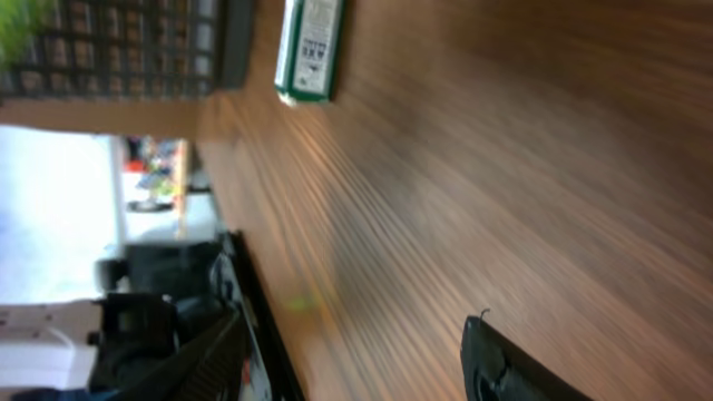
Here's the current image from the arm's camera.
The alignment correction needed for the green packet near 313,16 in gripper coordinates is 2.7cm left and 8.3cm up.
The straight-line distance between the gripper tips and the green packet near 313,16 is 21.3cm.
